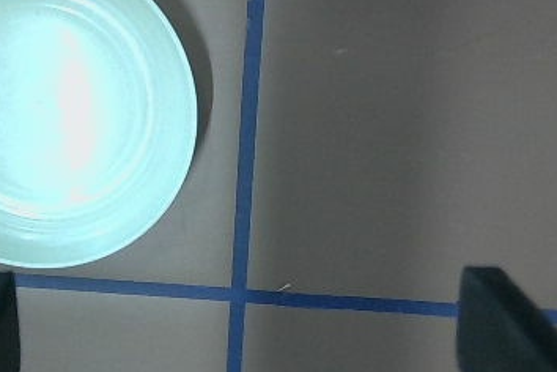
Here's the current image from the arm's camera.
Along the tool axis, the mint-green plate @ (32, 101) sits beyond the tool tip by 28.3cm.
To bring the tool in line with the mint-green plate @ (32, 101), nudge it left.
